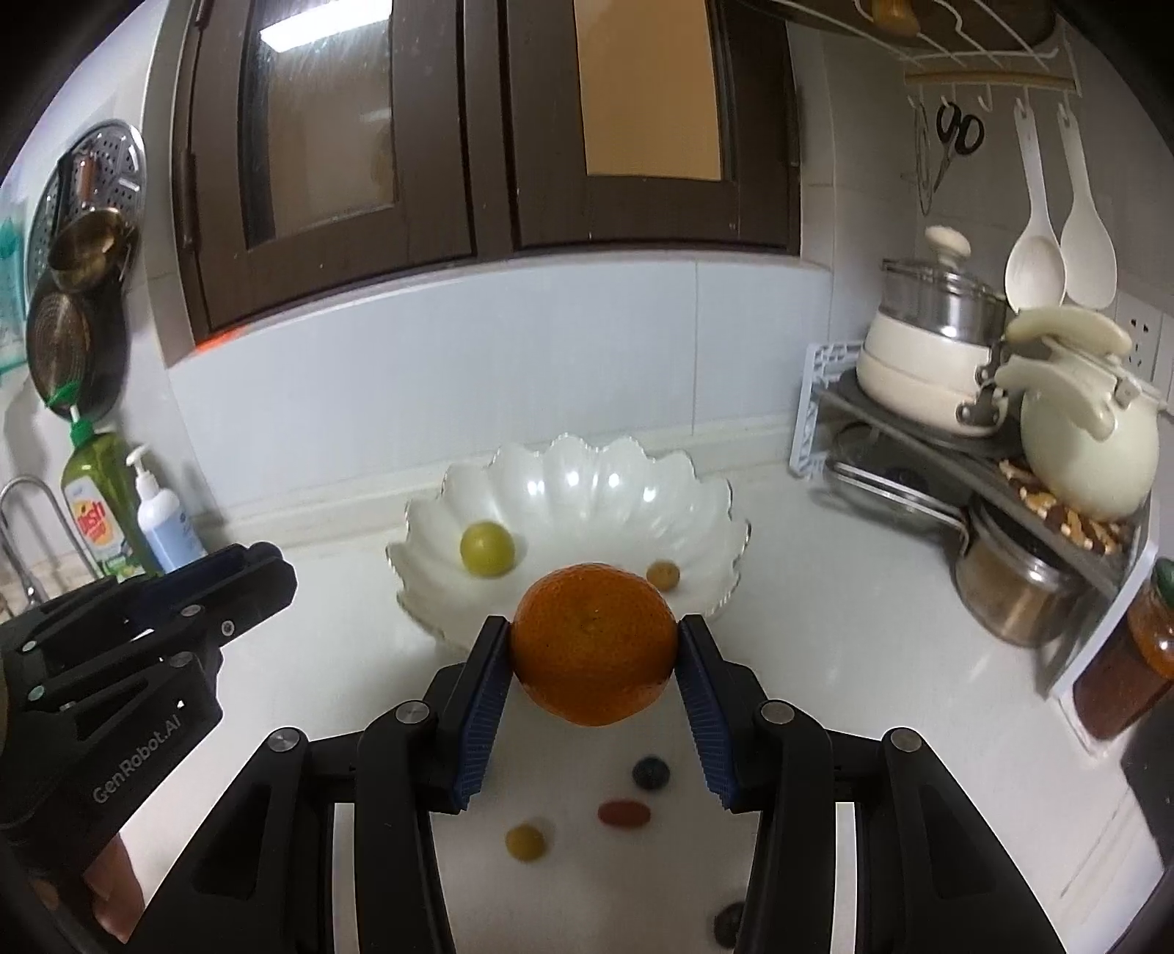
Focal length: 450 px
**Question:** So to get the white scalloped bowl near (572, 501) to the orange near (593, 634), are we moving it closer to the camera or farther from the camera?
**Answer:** closer

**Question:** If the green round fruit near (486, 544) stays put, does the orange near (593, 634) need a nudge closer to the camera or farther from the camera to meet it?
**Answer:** farther

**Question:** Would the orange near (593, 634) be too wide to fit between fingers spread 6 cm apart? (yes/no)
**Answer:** No.

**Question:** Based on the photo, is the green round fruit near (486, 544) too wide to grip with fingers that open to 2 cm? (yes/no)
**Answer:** Yes.

